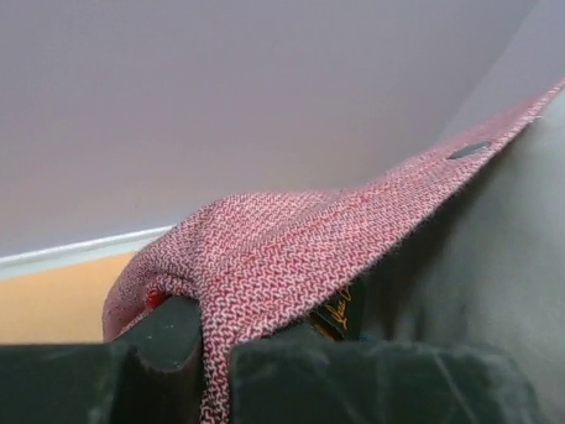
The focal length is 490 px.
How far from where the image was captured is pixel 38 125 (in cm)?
47.7

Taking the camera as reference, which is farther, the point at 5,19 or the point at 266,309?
the point at 5,19

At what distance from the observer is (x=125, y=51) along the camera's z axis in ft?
1.550

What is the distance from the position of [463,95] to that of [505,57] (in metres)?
0.099

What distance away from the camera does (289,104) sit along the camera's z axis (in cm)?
68.6

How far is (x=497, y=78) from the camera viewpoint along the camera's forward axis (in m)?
0.927

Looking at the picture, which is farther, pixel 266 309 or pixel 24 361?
pixel 266 309

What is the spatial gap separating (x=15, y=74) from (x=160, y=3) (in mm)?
151

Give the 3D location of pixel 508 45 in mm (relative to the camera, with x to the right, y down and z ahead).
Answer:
(415, -307, 902)

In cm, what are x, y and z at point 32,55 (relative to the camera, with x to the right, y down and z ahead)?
(-22.6, -14.2, 42.1)

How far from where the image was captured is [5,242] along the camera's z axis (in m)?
0.571

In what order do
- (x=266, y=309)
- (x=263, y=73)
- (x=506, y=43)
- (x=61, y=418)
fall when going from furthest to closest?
(x=506, y=43) > (x=263, y=73) > (x=266, y=309) > (x=61, y=418)

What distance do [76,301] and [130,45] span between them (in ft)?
1.071

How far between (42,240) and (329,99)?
0.449 metres

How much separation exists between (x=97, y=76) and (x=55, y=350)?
1.630 feet

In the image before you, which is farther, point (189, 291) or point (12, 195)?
point (12, 195)

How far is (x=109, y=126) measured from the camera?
1.743 ft

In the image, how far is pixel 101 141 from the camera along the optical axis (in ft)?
1.770

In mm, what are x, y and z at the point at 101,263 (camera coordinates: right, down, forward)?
(-248, 71, 650)

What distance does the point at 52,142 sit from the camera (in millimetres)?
503

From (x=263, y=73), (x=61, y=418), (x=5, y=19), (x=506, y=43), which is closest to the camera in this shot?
(x=61, y=418)

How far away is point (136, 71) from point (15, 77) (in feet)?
0.388

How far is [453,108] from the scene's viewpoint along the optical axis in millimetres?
986
